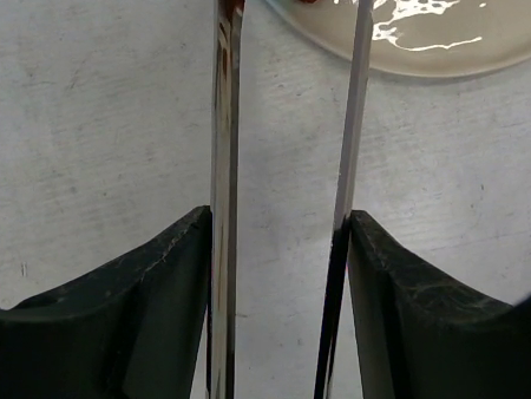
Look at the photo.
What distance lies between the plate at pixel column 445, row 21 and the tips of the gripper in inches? 5
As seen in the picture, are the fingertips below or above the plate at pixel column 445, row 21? below
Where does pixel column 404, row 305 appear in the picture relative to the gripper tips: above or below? below
